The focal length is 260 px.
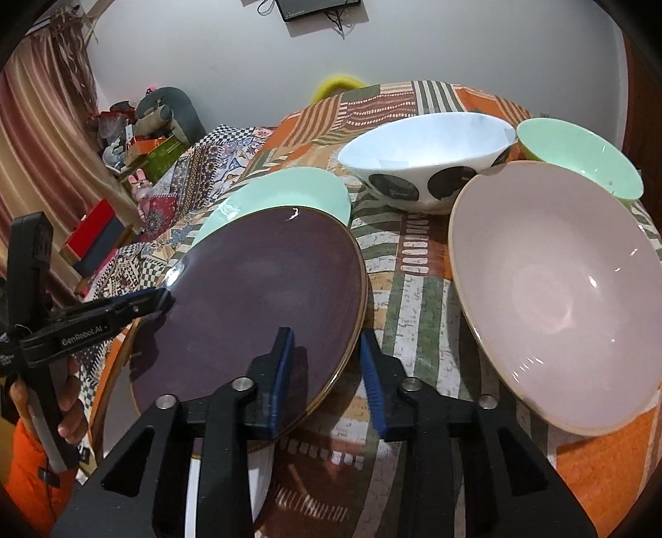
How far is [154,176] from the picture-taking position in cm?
116.1

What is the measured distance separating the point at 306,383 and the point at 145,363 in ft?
0.43

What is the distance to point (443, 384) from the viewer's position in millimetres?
111

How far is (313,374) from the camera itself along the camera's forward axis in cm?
11.5

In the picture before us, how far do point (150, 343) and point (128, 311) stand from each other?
32mm

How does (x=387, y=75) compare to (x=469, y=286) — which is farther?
(x=387, y=75)

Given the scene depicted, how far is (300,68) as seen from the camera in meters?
1.05

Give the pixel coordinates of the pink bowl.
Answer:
(571, 290)

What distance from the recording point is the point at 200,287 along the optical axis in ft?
0.63

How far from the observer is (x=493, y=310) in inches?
4.52

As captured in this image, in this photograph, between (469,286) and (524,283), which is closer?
(469,286)

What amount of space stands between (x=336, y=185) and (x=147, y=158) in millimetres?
1413

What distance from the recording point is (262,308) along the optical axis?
0.17 meters

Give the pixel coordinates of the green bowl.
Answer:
(579, 162)

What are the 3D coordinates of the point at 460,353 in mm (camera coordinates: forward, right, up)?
(116, 71, -40)

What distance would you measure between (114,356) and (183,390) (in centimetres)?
25.5

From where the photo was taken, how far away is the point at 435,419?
2.39 inches

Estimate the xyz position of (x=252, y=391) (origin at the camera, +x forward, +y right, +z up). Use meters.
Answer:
(0.076, -0.023, -0.038)

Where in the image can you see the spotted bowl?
(422, 166)
